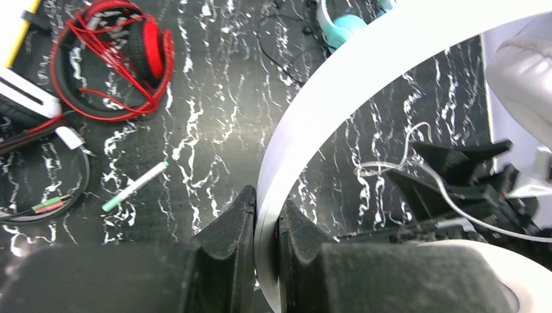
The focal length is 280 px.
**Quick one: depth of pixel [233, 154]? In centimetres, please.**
52.1 cm

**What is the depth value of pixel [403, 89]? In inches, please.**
24.9 in

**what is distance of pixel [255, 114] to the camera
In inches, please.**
21.1 in

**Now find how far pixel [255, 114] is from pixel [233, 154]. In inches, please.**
3.4 in

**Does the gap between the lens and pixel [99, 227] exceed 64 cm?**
nope

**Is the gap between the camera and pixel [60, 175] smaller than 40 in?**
yep

